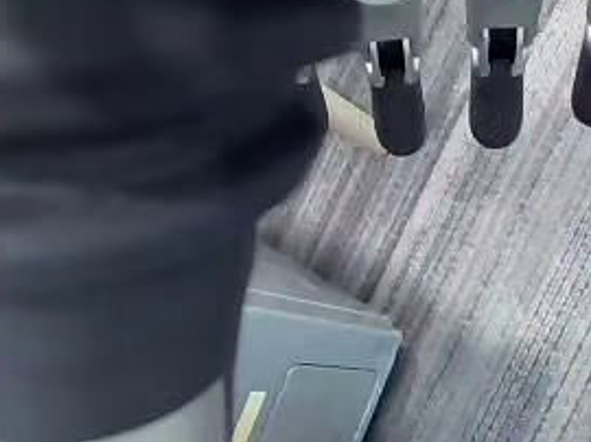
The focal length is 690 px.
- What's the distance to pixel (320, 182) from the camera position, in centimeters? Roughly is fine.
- 60cm
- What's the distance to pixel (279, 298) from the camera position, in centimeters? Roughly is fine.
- 41cm
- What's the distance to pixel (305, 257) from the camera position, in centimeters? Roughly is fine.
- 59cm
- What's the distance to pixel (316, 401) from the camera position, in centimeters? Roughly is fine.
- 43cm
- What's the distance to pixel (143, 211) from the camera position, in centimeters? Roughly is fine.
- 6cm
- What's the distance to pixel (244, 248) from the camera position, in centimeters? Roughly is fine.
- 7cm
